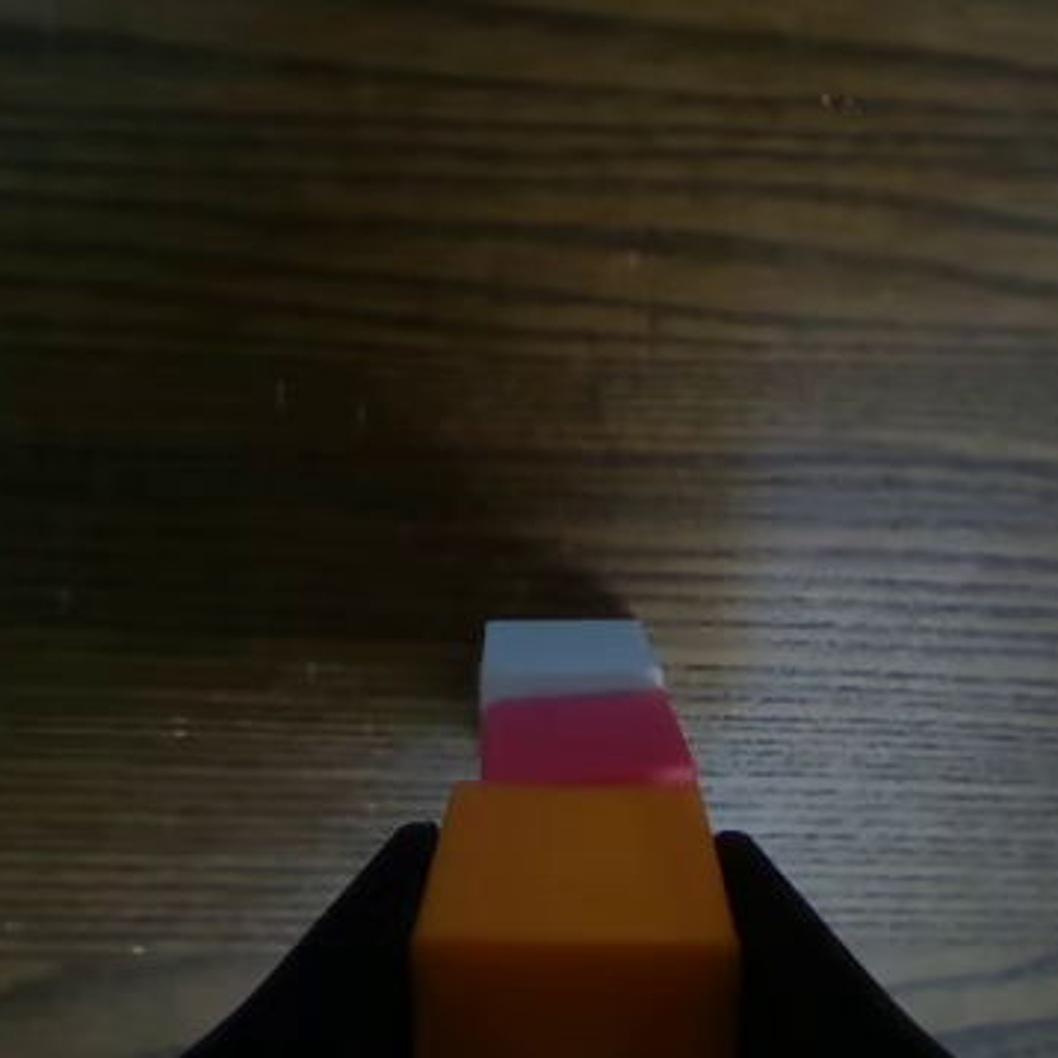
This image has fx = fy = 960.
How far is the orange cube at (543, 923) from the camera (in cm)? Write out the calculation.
Real size ≈ 2.5 cm
Edge pixels: (418, 923), (731, 923)
Size in pixels = 731 - 418 = 313 px
Depth = focal length × real size / size in pixels = 960 × 2.5 / 313 = 7.7 cm
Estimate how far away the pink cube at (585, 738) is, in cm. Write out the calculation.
Real size ≈ 2.5 cm
Edge pixels: (483, 738), (684, 738)
Size in pixels = 684 - 483 = 201 px
Depth = focal length × real size / size in pixels = 960 × 2.5 / 201 = 11.9 cm
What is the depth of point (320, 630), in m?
0.16
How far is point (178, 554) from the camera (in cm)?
15.5
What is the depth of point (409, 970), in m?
0.08
